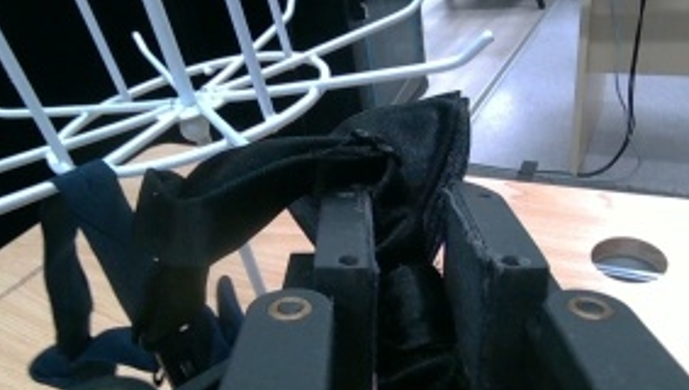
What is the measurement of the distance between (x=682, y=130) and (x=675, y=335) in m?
1.599

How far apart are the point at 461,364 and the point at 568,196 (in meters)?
0.394

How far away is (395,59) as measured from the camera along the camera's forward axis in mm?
1844

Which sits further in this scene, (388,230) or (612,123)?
(612,123)

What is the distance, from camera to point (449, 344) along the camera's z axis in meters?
0.087

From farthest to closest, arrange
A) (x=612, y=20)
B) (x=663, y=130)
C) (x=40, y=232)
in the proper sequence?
(x=663, y=130), (x=612, y=20), (x=40, y=232)

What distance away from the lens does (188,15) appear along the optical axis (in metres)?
1.393

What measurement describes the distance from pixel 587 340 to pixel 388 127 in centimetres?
7.0

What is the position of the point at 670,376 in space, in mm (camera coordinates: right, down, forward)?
(36, 20, 56)

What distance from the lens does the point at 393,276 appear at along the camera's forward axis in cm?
9.6

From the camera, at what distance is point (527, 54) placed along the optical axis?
238.4cm

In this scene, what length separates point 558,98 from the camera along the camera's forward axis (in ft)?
6.444

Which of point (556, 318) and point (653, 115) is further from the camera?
point (653, 115)

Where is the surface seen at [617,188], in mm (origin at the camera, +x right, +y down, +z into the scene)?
(763, -17, 1446)

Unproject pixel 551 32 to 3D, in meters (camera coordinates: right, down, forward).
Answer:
(1.018, -0.795, 2.558)

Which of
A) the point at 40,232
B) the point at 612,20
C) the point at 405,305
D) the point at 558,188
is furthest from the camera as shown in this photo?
the point at 612,20

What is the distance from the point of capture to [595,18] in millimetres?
1273

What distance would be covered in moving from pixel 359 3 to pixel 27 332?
1.283 metres

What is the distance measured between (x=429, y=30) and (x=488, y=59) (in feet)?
2.023

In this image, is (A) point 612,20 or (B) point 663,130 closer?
(A) point 612,20

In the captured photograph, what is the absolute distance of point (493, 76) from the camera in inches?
88.49

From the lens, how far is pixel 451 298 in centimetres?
9.1

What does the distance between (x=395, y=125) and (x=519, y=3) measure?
3.262m
